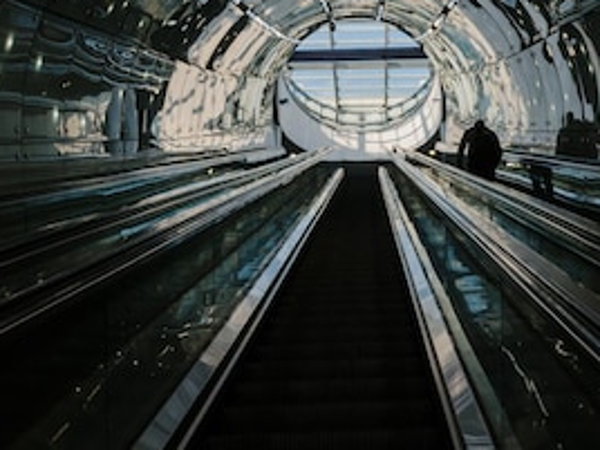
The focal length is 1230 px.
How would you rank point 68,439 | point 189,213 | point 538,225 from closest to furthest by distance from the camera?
point 68,439
point 538,225
point 189,213

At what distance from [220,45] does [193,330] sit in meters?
18.4

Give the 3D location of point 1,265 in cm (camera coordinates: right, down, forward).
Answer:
(-114, 15, 488)

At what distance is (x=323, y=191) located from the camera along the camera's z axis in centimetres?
2133

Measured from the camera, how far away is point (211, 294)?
8.43m

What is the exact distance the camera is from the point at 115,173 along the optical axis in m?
16.7

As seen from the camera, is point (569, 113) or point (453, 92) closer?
point (569, 113)

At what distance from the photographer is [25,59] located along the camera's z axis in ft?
40.3

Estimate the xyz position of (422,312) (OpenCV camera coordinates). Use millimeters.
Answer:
(849, 609, 8555)

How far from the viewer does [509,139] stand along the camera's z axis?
80.8 ft

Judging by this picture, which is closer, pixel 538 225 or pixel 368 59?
pixel 538 225

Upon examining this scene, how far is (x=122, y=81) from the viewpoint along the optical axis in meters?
17.0

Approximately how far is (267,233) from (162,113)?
27.6 feet

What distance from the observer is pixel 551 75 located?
1788 cm

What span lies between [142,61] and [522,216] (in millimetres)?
12151

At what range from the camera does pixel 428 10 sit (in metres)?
28.3

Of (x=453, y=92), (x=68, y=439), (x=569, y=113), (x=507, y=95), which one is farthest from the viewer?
(x=453, y=92)

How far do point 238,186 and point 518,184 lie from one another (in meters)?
7.20

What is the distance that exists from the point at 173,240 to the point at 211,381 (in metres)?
0.79

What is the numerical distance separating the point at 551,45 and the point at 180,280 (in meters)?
11.0

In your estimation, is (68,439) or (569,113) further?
(569,113)

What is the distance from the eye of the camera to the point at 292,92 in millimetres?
53063

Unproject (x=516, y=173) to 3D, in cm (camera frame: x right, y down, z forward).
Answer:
(368, -88, 2079)
